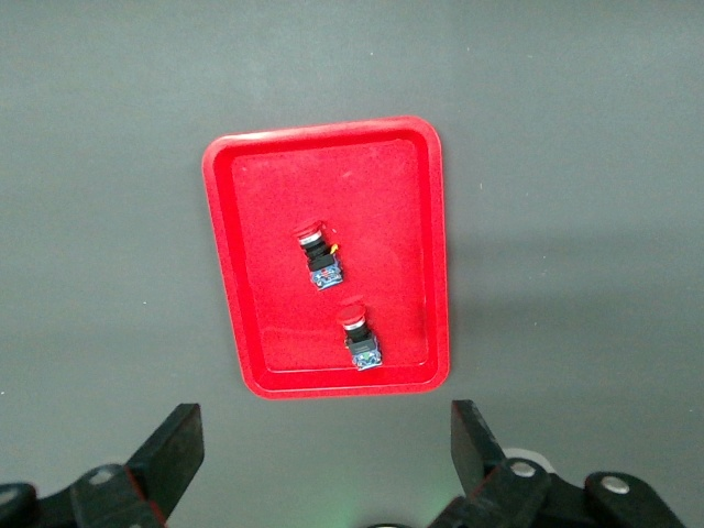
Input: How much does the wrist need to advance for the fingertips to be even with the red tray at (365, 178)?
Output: ~34.0 cm
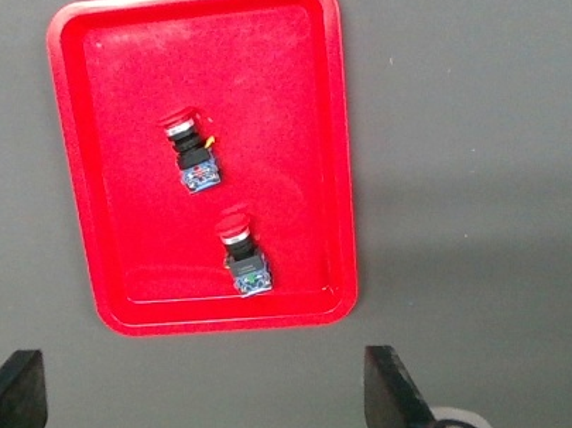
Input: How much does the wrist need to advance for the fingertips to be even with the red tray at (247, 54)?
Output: ~36.1 cm
